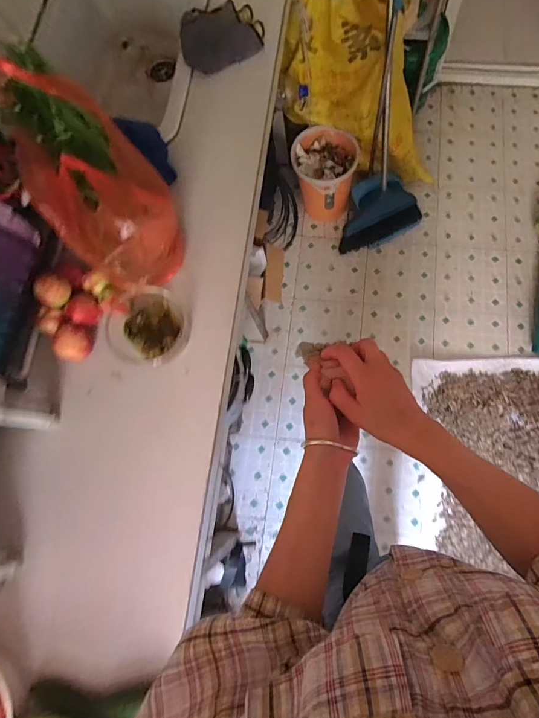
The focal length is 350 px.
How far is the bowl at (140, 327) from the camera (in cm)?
63.6
